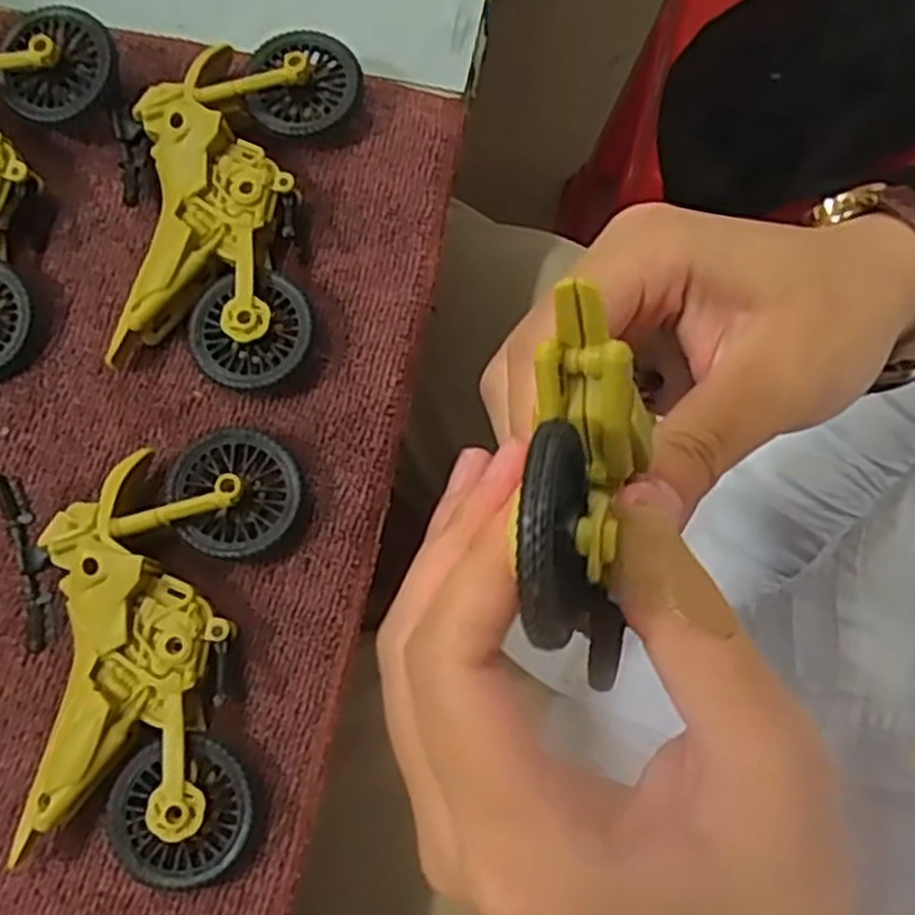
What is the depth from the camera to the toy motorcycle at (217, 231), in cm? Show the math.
Opposite edges: (301, 30), (236, 390)
True span across the view ≈ 11.2 cm
Span in the image = √((301 - 236)² + (390 - 30)²) = 366 px
Focal length ≈ 850 px
Depth = focal length · true span / span in the image = 850 · 11.2 / 366 = 26.0 cm
